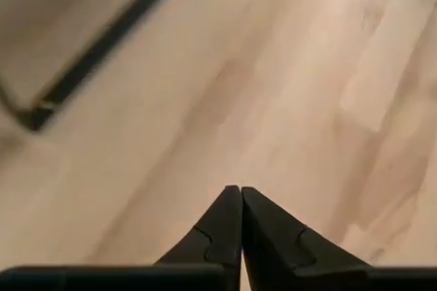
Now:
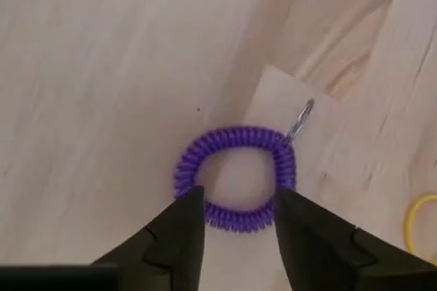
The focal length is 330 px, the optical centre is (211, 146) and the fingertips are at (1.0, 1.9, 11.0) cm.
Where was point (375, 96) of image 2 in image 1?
[417, 251]
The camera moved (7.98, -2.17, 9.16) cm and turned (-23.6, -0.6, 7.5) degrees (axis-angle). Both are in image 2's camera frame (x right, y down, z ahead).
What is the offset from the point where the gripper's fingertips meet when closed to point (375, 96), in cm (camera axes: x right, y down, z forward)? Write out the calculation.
Match in image 1: (417, 251)
Lens distortion: small
Without the rotation = (417, 251) rotated by (23.6, 0.6, -7.5) degrees = (419, 85)
Shift in x = 419 - 375 = 44 px
Pixels from centre = 419 - 211 = 208 px
Depth = (focal length * move right - pixels from centre * move ahead) / shift = (330 * 7.98 - 208 * 9.16) / 44 = (2633.4 - 1905.28) / 44 = 728.12 / 44 = 16.5 cm
Right of the camera = (x - centre x) * depth / focal length = (375 - 211) * 16.5 / 330 = 8.2 cm
Down from the camera = (y - centre y) * depth / focal length = (96 - 146) * 16.5 / 330 = -2.5 cm
Offset = (right, down, depth) - fingertips = (8.2, -2.5, 16.5) - (1.0, 1.9, 11.0) = (7.2, -4.4, 5.5) cm
If I closed now, would that point be between the fingertips? no
